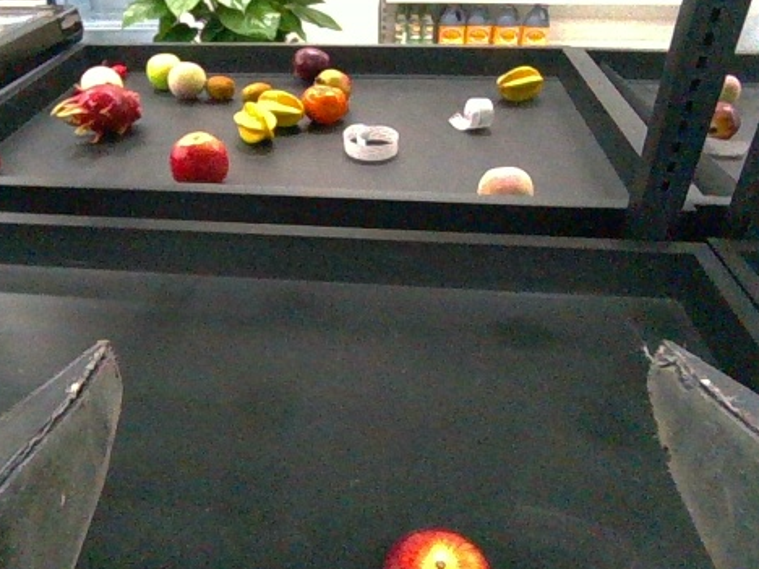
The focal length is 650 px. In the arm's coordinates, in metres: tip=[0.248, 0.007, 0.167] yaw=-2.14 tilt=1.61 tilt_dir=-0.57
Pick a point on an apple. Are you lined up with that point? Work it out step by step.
Apple: at (440, 564)
Spot straight below the gripper: below the image
Offset right in the image ≈ 0.065 m
Offset up in the image ≈ 0.202 m
Image right, in the arm's axes = (cos(yaw), sin(yaw)) = (cos(-2.14), sin(-2.14)) = (-0.539, -0.842)
Image up, in the arm's axes = (-sin(yaw), cos(yaw)) = (0.842, -0.539)
Move = offset right * image right + offset up * image up = 0.065 * (-0.539, -0.842) + 0.202 * (0.842, -0.539) = (0.135, -0.164) m
Goal = tip + move = (0.248, 0.007) + (0.135, -0.164) = (0.383, -0.157) m
Length of the move = sqrt(0.135^2 + (-0.164)^2) = 0.212 m
Lined up (within 0.02 m)? 0.212 >= 0.02, so no
